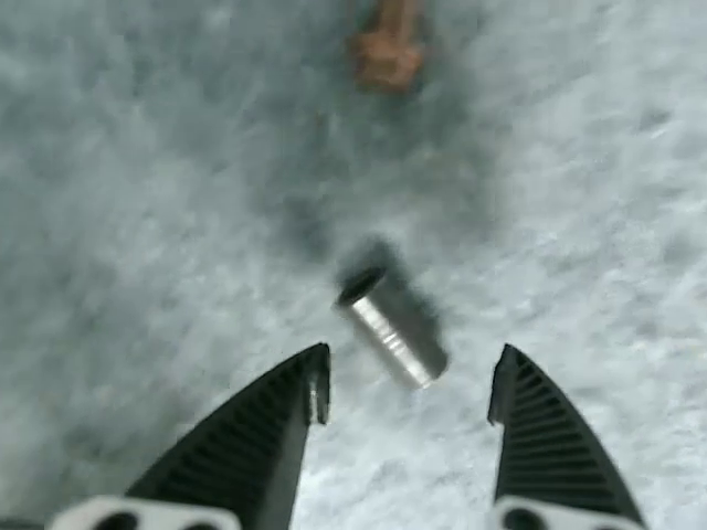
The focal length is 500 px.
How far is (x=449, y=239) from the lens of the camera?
0.15 m

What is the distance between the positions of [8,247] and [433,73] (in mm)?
124

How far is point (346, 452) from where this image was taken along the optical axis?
0.16m

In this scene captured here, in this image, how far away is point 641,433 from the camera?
7.00 inches

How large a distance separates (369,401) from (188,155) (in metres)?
0.09

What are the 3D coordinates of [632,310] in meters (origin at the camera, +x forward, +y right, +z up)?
(0.167, 0.088, -0.015)

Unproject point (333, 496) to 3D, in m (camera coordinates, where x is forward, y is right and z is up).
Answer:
(0.164, -0.011, -0.076)

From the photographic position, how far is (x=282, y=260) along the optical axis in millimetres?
144

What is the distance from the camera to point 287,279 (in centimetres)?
14.6

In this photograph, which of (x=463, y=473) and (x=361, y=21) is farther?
(x=463, y=473)

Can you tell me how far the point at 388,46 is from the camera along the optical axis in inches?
5.20

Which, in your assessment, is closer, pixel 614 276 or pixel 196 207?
pixel 196 207

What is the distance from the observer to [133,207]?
0.443 feet

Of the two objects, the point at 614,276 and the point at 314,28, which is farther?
the point at 614,276

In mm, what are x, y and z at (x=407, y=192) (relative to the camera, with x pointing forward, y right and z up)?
(147, 12, 22)

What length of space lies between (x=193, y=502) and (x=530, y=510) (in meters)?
0.05

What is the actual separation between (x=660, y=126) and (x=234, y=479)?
157 mm

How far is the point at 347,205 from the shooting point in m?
0.14

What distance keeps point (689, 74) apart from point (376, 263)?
0.11 metres

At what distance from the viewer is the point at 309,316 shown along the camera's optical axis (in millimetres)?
149

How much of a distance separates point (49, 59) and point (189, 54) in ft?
0.11
